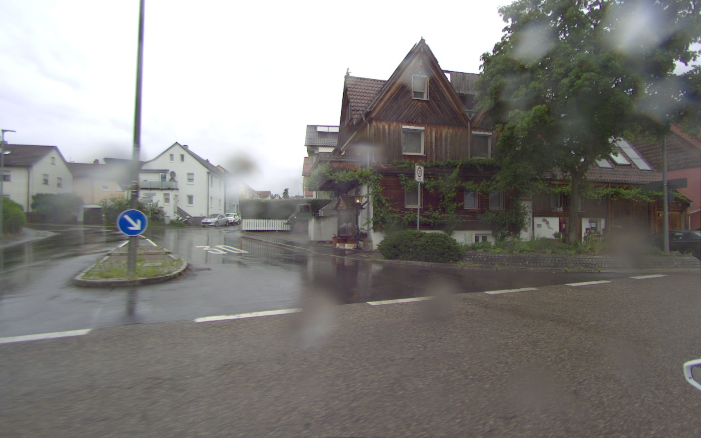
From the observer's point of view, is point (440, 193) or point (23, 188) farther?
point (23, 188)

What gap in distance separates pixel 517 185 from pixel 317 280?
1131 centimetres

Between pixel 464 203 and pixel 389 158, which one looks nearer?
pixel 389 158

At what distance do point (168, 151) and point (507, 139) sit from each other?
143ft

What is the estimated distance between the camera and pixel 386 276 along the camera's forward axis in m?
13.5

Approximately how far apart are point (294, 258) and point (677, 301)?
22307 millimetres

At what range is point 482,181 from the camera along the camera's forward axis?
17.9 metres

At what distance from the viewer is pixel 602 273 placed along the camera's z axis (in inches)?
436

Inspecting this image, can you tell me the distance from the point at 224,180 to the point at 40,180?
22124mm

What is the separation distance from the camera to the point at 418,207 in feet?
57.4

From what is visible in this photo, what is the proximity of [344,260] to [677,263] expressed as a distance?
41.2 feet

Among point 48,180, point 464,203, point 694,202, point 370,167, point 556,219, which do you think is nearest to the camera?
point 370,167

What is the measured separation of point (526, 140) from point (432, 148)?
17.0ft

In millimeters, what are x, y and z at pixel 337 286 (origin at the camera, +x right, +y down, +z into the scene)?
(-788, 3049, 17529)

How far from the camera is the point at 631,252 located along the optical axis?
42.3 feet

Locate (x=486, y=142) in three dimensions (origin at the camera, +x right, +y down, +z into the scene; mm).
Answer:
(6934, -3949, 18664)

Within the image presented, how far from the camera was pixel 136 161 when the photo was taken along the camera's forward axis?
45094 millimetres

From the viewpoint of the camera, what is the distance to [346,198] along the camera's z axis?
17.3 m

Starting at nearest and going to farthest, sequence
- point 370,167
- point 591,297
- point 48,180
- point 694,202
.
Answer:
point 591,297 → point 370,167 → point 694,202 → point 48,180

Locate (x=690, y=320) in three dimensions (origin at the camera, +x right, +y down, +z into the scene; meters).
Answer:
(5.49, 1.55, 5.85)

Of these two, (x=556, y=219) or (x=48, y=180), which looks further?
(x=48, y=180)

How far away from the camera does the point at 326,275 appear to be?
1920 cm

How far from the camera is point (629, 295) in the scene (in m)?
7.72
